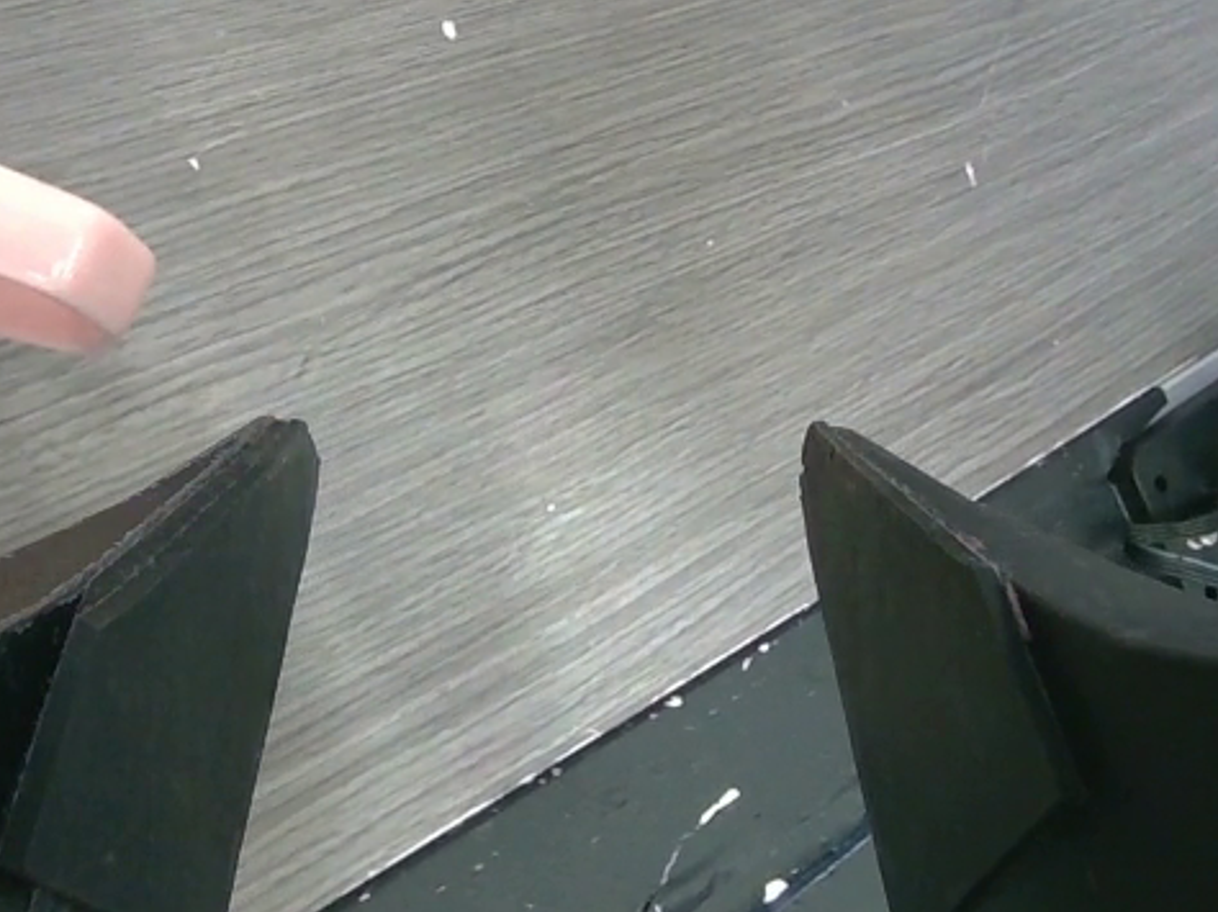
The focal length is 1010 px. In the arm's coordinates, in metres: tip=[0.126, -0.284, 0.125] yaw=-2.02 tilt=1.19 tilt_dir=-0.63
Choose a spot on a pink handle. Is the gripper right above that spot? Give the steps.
Pink handle: at (37, 263)
Where the gripper would land: (384, 518)
Error right in the image ≈ -0.073 m
Error up in the image ≈ 0.024 m
Image right, in the arm's axes = (cos(yaw), sin(yaw)) = (cos(-2.02), sin(-2.02)) = (-0.434, -0.901)
Image up, in the arm's axes = (-sin(yaw), cos(yaw)) = (0.901, -0.434)
Move = error right × image right + error up × image up = -0.073 × (-0.434, -0.901) + 0.024 × (0.901, -0.434) = (0.053, 0.055) m
Target = tip + move = (0.126, -0.284) + (0.053, 0.055) = (0.179, -0.229) m
Length of the move = √(0.053² + 0.055²) = 0.076 m
Lined up (within 0.02 m)? 0.076 ≥ 0.02, so no
